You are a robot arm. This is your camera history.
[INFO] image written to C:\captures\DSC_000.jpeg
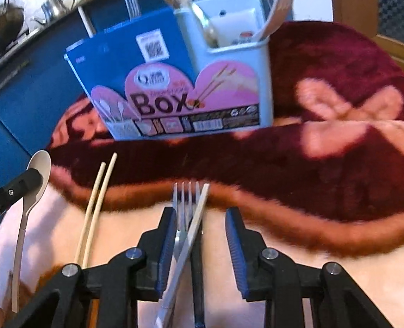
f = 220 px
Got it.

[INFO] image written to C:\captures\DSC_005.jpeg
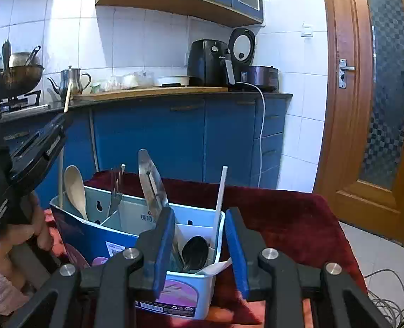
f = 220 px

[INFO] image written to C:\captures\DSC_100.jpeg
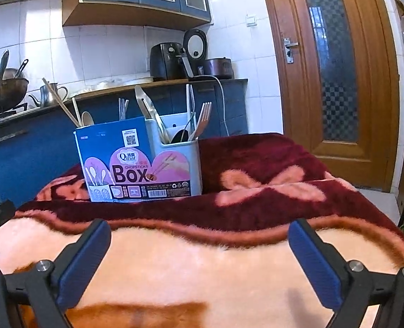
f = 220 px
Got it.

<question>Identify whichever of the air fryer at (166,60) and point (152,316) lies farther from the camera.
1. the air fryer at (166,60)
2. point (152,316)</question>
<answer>1. the air fryer at (166,60)</answer>
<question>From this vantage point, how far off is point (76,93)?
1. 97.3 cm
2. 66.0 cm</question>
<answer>1. 97.3 cm</answer>
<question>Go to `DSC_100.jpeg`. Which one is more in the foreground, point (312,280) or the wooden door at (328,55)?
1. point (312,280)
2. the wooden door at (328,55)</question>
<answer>1. point (312,280)</answer>
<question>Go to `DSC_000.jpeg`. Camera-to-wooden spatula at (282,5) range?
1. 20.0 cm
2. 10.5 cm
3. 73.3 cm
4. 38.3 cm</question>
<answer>2. 10.5 cm</answer>
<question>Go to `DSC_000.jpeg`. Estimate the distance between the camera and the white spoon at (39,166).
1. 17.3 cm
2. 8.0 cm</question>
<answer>1. 17.3 cm</answer>
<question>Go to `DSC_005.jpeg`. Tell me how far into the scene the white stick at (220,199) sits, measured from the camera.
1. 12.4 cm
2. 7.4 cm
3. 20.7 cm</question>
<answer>3. 20.7 cm</answer>
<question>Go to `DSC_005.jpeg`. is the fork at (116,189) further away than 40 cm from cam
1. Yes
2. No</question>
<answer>2. No</answer>
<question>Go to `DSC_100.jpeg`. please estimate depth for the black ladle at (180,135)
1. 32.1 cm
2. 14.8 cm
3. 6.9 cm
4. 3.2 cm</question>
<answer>1. 32.1 cm</answer>
